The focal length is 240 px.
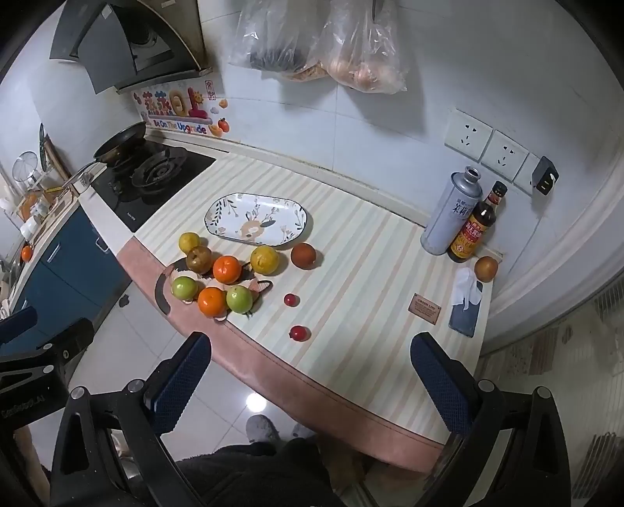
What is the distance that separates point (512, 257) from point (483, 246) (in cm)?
9.8

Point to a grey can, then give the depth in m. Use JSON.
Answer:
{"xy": [452, 215], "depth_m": 0.446}

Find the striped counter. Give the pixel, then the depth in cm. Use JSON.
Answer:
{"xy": [351, 250], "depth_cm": 57.2}

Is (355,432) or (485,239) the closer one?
(355,432)

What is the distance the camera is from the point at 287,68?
375 mm

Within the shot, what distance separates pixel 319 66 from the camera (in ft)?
1.240

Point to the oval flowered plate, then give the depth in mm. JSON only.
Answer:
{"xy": [234, 207], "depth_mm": 642}

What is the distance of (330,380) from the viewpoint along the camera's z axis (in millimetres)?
417

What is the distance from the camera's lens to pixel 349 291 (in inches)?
20.34

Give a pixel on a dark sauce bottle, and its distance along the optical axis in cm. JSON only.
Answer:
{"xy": [478, 226], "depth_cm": 43.7}

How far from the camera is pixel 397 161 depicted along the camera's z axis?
20.47 inches

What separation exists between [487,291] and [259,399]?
42.64 inches

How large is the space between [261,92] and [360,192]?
1.355ft

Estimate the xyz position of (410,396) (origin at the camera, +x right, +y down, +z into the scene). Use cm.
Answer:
(19.5, 25.6, 39.3)

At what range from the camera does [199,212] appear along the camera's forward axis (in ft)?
2.127

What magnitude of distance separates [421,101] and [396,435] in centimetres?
65.5

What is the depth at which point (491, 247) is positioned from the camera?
1.707 feet

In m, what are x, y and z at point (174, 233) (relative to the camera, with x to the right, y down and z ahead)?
(-0.386, -0.089, 0.610)

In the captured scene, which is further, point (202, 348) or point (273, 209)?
point (273, 209)

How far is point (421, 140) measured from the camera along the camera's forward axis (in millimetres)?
439

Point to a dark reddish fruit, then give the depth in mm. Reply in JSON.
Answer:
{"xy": [303, 256], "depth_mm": 511}

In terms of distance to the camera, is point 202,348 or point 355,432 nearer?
point 202,348
